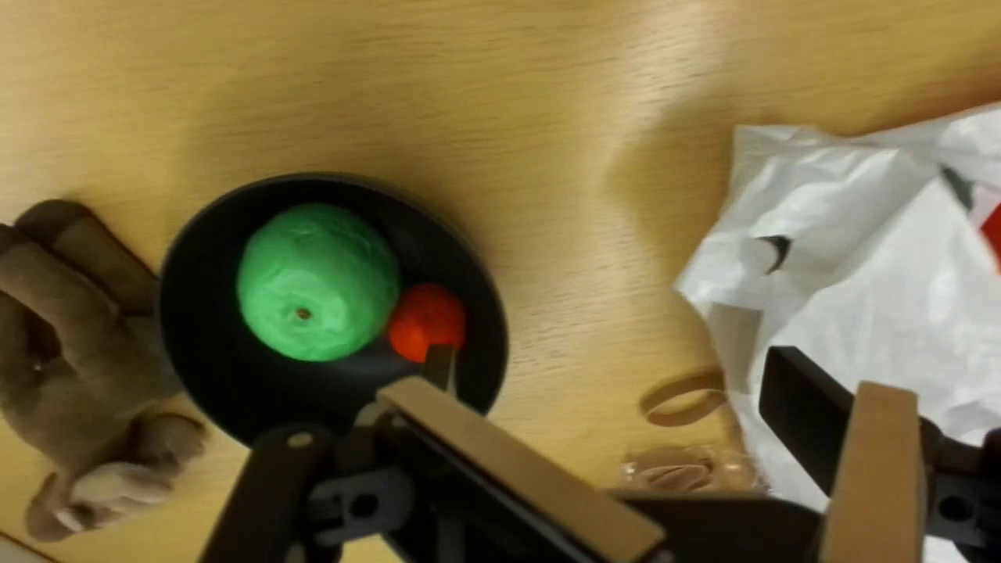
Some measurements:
To put the green round fruit at [313, 288] dead centre, is aiming the camera a bit more to the right the correct fix?
A: yes B: no
B

If the black bowl at [313, 391] were knocked straight sideways toward the farther of the photo's left and right edges, which edge would it head for, right or left?
A: left B: right
B

